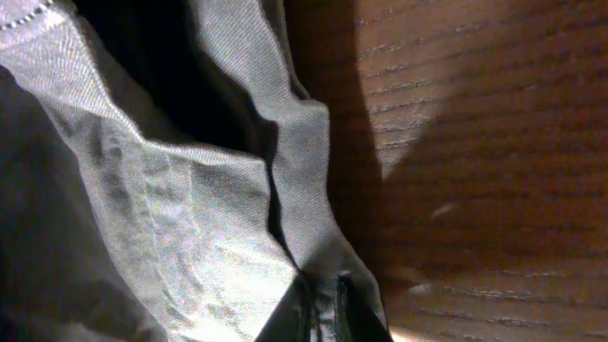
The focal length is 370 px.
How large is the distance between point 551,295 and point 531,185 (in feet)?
0.070

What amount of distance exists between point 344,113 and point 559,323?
0.187 feet

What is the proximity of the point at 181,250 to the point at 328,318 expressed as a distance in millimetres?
58

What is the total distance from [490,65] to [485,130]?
11 mm

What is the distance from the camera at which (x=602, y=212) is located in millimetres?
57

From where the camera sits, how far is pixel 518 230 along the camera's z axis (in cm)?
6.5

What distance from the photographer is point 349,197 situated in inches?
3.30

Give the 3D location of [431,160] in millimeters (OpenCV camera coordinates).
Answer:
(25, -2, 70)

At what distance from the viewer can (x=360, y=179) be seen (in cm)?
8.1

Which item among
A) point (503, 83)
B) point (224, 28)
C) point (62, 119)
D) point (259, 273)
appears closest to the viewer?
point (503, 83)

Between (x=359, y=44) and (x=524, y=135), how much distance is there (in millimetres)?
34

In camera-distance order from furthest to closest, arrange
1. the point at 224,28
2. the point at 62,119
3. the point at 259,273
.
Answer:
the point at 62,119 > the point at 259,273 > the point at 224,28

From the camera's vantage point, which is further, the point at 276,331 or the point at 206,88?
the point at 206,88

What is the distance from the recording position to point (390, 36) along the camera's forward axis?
68 millimetres

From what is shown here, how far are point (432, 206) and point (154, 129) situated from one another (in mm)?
74

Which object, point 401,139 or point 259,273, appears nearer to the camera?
point 401,139

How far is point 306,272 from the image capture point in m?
0.093

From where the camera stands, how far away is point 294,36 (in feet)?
0.260

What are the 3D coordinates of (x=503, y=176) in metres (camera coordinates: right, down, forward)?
(0.035, 0.001, 0.064)

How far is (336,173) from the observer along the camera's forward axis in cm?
8.4

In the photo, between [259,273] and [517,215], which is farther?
[259,273]

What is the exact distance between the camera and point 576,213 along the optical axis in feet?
0.193

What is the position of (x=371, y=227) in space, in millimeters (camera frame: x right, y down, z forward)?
(15, 13, 83)
